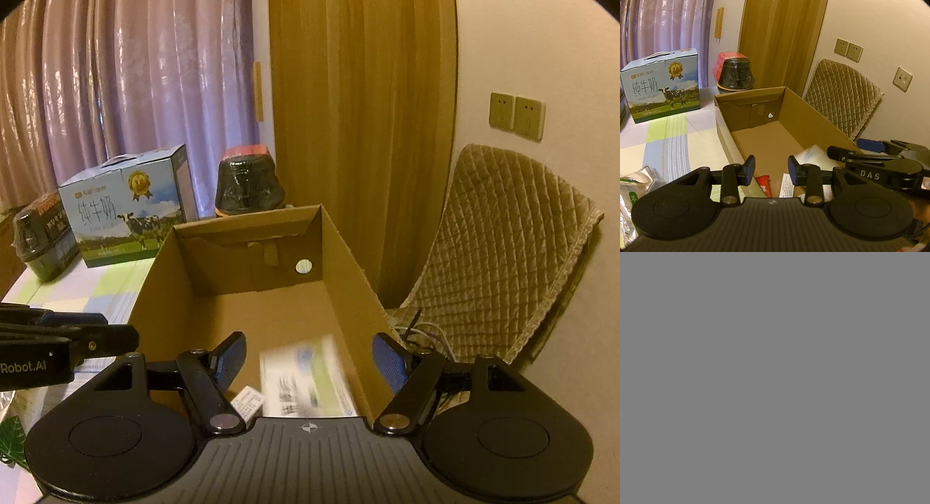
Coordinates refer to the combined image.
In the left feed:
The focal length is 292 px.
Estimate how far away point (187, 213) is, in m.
0.538
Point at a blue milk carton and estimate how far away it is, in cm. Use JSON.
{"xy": [128, 209], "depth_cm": 47.4}
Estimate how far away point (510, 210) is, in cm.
49.2
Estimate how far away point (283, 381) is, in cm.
27.3
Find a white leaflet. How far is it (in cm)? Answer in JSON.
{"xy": [248, 403], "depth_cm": 25.0}
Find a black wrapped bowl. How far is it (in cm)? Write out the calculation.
Location: (248, 186)
Endpoints: (216, 183), (276, 175)
Apparent span = √((276 − 216)² + (183 − 175)²) = 61 px
Actual span ≈ 10.4 cm
Depth = focal length × actual span / apparent span = 292 × 10.4 / 61 = 49.8 cm
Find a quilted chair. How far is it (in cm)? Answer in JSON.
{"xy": [496, 252], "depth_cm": 54.2}
